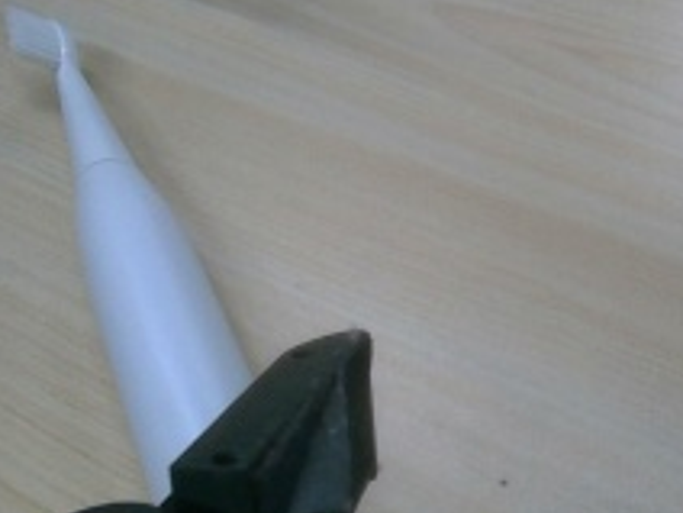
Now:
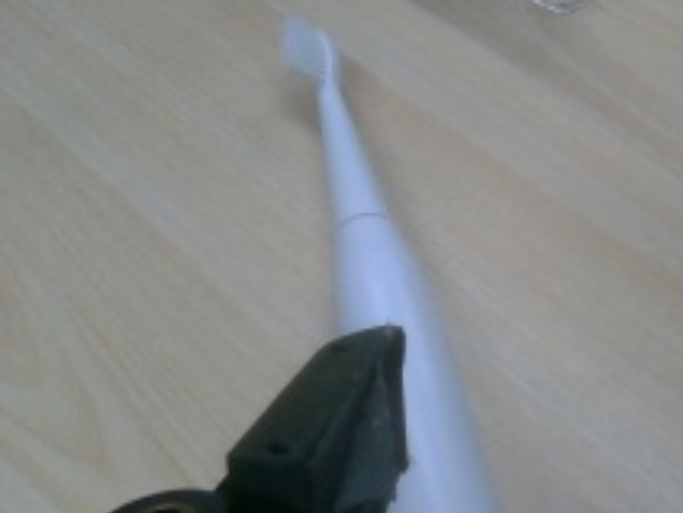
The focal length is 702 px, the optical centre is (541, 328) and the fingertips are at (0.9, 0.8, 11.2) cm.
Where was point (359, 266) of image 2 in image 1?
[98, 212]
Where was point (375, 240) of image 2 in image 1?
[114, 184]
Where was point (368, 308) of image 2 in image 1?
[114, 245]
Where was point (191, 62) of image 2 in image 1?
out of view
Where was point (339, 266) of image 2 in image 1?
[81, 217]
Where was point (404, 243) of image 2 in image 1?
[152, 186]
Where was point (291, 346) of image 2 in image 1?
[56, 307]
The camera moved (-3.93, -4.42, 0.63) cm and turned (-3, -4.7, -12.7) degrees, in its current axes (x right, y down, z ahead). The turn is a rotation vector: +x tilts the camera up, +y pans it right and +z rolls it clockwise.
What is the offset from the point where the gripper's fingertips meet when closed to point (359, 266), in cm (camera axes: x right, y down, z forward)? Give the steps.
In image 1: (98, 212)
Lens distortion: small
With the camera's turn undone = (98, 212) rotated by (3, 4.7, 12.7) degrees = (208, 94)
Disparity in y = 94 - 266 = -172 px
Pixels from centre = 94 - 328 = -234 px
Depth = (focal length · move down - pixels from centre · move ahead) / disparity = (702 · (-4.42) - (-234) · 0.63) / (-172) = (-3102.84 - (-147.42)) / (-172) = -2955.42 / (-172) = 17.2 cm
Right of the camera = (x - centre x) · depth / focal length = (359 - 541) · 17.2 / 702 = -4.5 cm
Down from the camera = (y - centre y) · depth / focal length = (266 - 328) · 17.2 / 702 = -1.5 cm
Offset = (right, down, depth) - fingertips = (-4.5, -1.5, 17.2) - (0.9, 0.8, 11.2) = (-5.4, -2.3, 6.0) cm
Between the fingers? no
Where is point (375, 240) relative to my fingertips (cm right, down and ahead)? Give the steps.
In image 1: (114, 184)
Lens distortion: small
With the camera's turn undone = (114, 184) rotated by (3, 4.7, 12.7) degrees = (227, 70)
Disparity in y = 70 - 240 = -170 px
Pixels from centre = 70 - 328 = -258 px
Depth = (focal length · move down - pixels from centre · move ahead) / disparity = (702 · (-4.42) - (-258) · 0.63) / (-170) = (-3102.84 - (-162.54)) / (-170) = -2940.3 / (-170) = 17.3 cm
Right of the camera = (x - centre x) · depth / focal length = (375 - 541) · 17.3 / 702 = -4.1 cm
Down from the camera = (y - centre y) · depth / focal length = (240 - 328) · 17.3 / 702 = -2.2 cm
Offset = (right, down, depth) - fingertips = (-4.1, -2.2, 17.3) - (0.9, 0.8, 11.2) = (-5.0, -3.0, 6.1) cm
Between the fingers? no
